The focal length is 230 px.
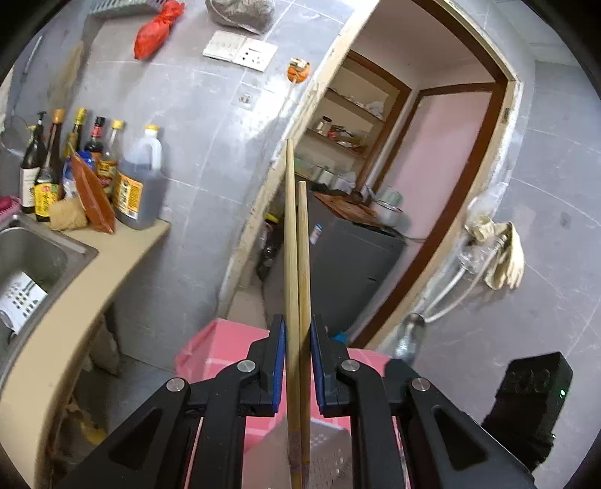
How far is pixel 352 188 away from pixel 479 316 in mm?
1392

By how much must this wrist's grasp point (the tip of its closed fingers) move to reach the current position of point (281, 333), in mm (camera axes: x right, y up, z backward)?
(-6, 3, 30)

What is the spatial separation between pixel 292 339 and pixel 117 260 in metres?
0.440

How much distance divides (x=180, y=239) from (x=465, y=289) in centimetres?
100.8

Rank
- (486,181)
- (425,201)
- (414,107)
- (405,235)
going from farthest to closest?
(414,107) > (405,235) > (425,201) > (486,181)

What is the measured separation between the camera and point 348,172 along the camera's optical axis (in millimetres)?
1778

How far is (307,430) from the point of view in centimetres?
8.9

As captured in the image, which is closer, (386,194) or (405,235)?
(405,235)

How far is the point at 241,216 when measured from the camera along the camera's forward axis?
0.603 metres

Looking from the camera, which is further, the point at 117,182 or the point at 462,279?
the point at 462,279

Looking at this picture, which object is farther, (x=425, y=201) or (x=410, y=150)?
(x=410, y=150)

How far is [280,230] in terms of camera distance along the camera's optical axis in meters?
1.710

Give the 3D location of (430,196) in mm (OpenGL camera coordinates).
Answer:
(762, 375, -1124)

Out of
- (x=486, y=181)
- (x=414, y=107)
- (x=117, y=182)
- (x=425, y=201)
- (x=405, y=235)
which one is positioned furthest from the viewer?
(x=414, y=107)

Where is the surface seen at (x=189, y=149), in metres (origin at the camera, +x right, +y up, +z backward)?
(-0.270, 0.284, -0.488)

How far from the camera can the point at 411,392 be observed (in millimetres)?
59

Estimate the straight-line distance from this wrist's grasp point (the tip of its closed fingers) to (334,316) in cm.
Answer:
127.3

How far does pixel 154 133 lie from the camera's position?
400 millimetres

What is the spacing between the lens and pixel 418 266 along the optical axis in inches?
34.92

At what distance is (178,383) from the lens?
62mm

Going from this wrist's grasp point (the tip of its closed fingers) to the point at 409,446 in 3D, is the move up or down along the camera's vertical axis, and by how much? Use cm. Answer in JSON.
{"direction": "down", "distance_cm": 2.0}

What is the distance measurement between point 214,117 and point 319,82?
280 millimetres

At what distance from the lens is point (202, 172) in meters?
0.526

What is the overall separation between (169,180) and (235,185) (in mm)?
183

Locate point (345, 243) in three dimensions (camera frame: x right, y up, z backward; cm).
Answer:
(23.6, 9.1, -109.8)

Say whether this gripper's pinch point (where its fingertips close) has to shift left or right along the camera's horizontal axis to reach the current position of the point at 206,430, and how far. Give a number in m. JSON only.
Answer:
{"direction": "left", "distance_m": 0.023}

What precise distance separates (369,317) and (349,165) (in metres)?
1.316
